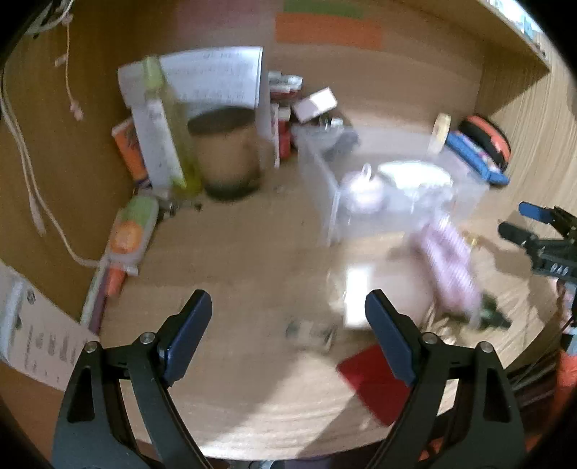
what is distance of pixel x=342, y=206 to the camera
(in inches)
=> 7.9 inches.
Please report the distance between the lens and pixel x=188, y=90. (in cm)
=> 20.9 centimetres.
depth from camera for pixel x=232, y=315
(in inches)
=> 7.5 inches.
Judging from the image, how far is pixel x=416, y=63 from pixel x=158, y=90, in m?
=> 0.484 metres.
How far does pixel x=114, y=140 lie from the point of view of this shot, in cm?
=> 22.6 centimetres.
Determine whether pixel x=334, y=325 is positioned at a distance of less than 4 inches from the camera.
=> No.
